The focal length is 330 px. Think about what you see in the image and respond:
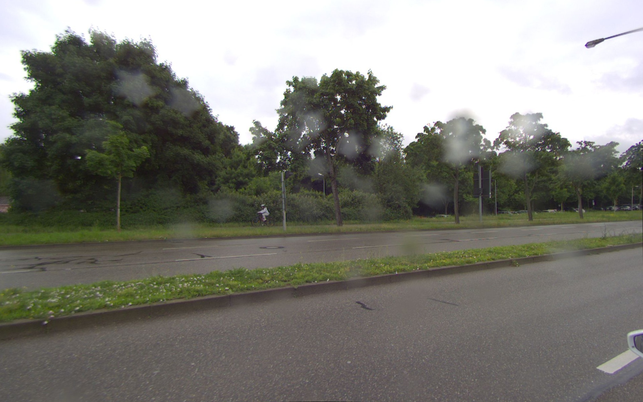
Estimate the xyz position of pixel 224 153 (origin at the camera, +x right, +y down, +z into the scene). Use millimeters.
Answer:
(-13360, -6499, 44408)

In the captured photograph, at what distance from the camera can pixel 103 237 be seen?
14229 mm

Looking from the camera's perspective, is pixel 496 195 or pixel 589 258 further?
pixel 496 195

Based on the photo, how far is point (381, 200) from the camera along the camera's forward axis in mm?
32550

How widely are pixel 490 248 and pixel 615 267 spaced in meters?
2.68

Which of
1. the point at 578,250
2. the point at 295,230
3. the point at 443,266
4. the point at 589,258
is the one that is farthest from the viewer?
the point at 295,230

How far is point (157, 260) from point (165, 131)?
16574 millimetres

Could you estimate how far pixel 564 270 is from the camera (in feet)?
24.4

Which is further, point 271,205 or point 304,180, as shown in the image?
point 304,180

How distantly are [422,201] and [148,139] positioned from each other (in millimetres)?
51052

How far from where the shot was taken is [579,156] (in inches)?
1578

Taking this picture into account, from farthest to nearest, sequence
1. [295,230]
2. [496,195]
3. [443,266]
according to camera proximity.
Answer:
[496,195] > [295,230] > [443,266]

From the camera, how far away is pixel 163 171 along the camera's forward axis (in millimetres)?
22298

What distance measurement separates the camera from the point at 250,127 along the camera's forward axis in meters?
21.4

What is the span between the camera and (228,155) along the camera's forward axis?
46.2 metres

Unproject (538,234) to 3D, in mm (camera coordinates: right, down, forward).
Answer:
(7812, 1098, 12018)

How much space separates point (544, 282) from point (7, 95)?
1091 inches

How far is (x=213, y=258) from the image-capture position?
29.3 feet

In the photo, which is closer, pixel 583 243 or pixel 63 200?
pixel 583 243

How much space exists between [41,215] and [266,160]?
43.5 ft

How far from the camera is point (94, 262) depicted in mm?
8334

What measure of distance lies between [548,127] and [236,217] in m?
31.6

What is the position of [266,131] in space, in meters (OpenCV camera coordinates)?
(-3.74, -4.43, 21.27)
